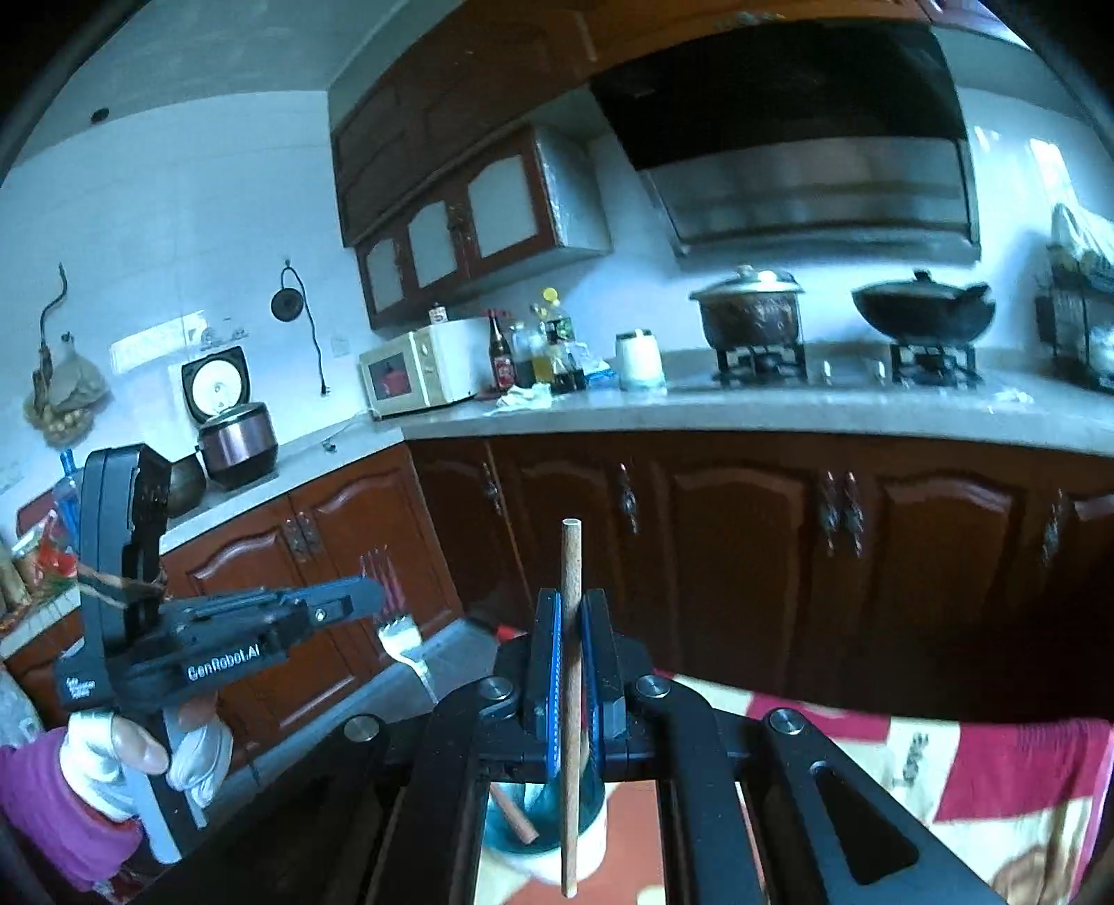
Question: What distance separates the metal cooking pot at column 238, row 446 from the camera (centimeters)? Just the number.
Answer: 94.1

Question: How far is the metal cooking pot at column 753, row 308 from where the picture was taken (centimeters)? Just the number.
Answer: 71.1

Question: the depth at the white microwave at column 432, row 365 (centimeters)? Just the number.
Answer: 138.0

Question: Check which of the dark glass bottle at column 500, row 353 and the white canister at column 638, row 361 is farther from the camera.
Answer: dark glass bottle

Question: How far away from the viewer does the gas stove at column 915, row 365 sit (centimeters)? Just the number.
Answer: 63.7

